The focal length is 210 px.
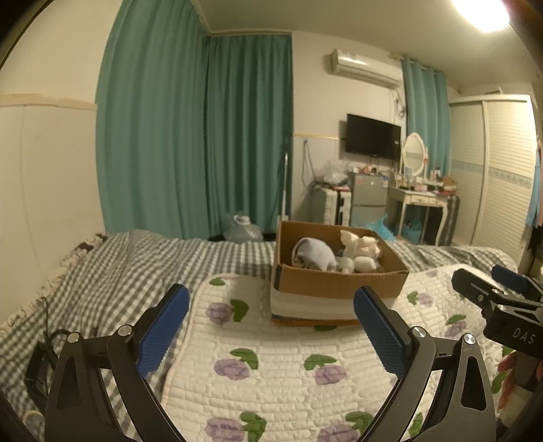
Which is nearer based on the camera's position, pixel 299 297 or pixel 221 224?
pixel 299 297

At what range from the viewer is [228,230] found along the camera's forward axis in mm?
1600

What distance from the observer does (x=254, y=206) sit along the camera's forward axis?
2.197 metres

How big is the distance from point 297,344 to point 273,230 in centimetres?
199.9

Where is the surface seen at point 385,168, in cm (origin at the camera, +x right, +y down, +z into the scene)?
(129.3, -67.8, 201.4)

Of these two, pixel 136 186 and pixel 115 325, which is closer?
pixel 115 325

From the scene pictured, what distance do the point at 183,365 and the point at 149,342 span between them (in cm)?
22.5

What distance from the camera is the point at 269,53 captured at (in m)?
1.679

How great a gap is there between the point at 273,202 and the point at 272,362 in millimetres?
2003

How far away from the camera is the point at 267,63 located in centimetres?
172.2

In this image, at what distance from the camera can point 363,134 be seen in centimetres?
187.1

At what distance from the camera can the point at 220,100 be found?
182.3 centimetres

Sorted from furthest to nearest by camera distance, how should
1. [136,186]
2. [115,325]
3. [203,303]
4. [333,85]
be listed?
[333,85]
[136,186]
[203,303]
[115,325]

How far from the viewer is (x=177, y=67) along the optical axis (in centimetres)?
105.8

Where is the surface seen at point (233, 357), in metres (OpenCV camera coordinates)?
(-0.050, 0.184, 0.258)

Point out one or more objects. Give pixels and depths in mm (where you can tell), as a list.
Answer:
- cardboard box (336, 282): 267 mm
- grey checked bedspread (112, 269): 430 mm
- black cable (48, 340)
- floral quilt (288, 371): 243 mm

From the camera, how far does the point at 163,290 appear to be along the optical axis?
33.8 cm

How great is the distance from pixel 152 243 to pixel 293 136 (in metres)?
1.828
